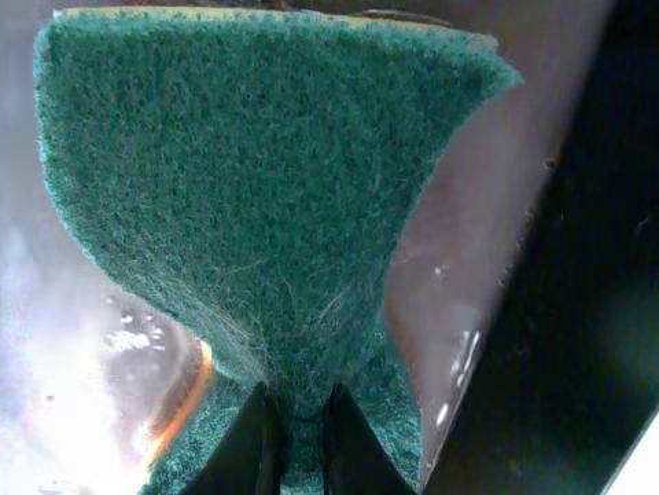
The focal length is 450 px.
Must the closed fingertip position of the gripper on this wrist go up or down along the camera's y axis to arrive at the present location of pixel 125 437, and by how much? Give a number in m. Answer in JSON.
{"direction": "down", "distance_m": 0.019}

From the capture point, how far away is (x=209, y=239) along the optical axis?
0.233 feet

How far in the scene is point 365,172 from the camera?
6.6 centimetres

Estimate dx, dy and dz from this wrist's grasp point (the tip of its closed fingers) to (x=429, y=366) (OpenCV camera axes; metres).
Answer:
(0.032, -0.004, 0.019)

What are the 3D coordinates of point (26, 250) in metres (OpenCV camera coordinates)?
(-0.070, 0.001, 0.098)

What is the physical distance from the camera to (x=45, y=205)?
94mm

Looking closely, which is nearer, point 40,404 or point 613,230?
point 613,230

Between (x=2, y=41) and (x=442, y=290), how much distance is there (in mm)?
106

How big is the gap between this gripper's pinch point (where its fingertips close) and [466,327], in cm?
4.6

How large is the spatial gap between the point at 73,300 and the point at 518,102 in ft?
0.35

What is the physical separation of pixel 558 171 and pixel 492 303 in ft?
0.11

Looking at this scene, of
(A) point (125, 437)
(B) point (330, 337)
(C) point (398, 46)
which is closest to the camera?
(C) point (398, 46)

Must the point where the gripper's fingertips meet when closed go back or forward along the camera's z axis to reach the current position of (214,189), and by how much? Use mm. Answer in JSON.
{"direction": "back", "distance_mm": 28}

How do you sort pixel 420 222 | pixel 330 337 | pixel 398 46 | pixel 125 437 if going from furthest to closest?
1. pixel 125 437
2. pixel 420 222
3. pixel 330 337
4. pixel 398 46

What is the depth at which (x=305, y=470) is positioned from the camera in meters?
0.09

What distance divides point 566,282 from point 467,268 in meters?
0.02

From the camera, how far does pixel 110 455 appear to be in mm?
123

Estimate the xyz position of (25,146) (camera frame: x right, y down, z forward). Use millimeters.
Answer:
(-64, -21, 89)

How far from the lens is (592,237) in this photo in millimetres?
87

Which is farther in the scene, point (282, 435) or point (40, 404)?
point (40, 404)

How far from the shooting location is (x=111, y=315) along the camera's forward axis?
0.345 feet

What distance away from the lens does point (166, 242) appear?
73mm

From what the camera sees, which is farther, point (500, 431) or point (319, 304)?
point (500, 431)

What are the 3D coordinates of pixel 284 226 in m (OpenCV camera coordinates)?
(-0.007, -0.003, 0.069)

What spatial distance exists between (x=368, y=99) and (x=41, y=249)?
8.3 centimetres

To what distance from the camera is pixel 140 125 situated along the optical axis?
64mm
